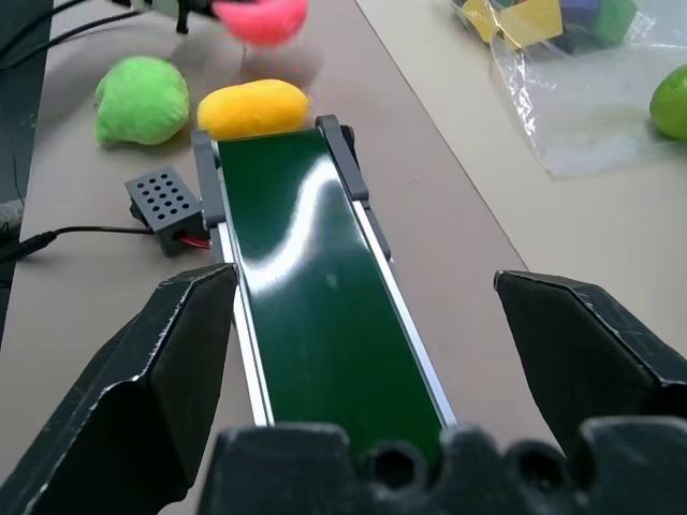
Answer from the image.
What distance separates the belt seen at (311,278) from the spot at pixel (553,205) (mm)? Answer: 249 mm
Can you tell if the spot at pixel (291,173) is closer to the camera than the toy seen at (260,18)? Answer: yes
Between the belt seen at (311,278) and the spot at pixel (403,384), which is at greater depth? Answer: the belt seen at (311,278)
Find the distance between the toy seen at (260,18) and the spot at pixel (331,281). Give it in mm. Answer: 262 mm
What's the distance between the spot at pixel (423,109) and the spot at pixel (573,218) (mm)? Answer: 181 mm
